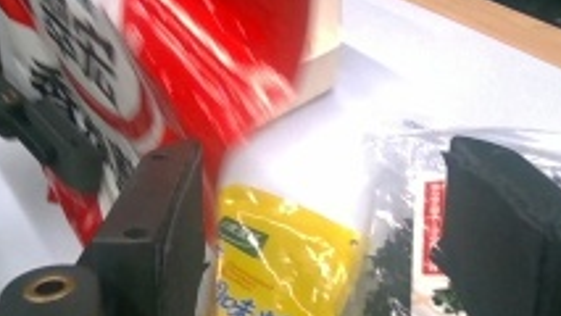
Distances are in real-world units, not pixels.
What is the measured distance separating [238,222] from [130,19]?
240mm

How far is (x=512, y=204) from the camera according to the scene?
7.7cm

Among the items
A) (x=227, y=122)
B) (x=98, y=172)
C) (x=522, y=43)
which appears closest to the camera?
(x=227, y=122)

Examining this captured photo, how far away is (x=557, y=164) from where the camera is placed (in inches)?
15.43

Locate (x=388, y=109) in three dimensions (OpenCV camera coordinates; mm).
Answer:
(89, -41, 474)

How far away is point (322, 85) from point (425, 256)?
0.635ft

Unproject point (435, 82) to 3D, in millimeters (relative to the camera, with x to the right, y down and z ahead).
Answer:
(136, -66, 500)

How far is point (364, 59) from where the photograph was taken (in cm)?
53.1

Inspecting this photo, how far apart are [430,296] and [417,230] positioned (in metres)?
0.05

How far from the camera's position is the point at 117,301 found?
0.234 ft

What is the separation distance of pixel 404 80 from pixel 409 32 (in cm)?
8.3

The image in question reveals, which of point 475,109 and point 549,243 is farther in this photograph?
point 475,109

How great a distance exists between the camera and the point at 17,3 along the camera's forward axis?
7.14 inches

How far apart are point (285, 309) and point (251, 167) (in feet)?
0.44

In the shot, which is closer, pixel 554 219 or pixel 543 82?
pixel 554 219

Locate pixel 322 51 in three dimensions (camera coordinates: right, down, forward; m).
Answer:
(0.033, -0.085, 0.453)

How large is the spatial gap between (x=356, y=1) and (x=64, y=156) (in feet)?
1.53

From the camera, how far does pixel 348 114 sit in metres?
0.47

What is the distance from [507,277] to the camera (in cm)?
7.9

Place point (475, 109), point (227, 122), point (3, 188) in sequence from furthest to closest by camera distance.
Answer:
point (475, 109)
point (3, 188)
point (227, 122)

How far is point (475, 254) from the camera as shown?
8.7cm

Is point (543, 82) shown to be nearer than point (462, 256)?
No

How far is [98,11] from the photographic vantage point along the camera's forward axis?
147 mm
